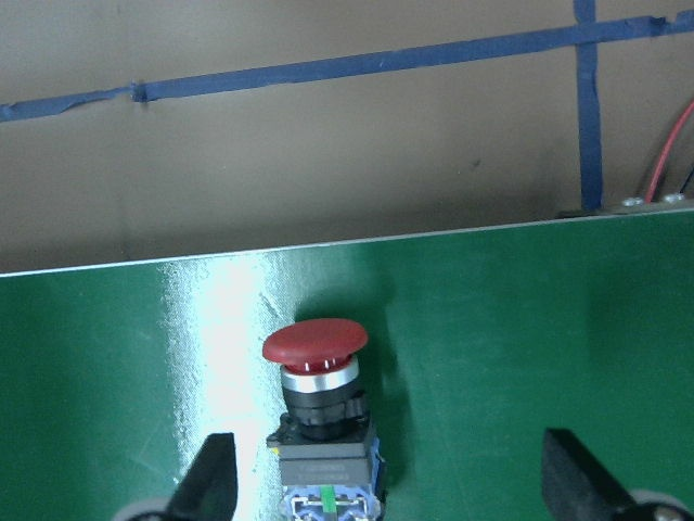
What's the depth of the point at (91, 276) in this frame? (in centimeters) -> 22.2 cm
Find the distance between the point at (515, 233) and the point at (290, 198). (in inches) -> 5.1 in
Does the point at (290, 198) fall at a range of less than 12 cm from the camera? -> nope
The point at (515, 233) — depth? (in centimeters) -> 19.3 cm
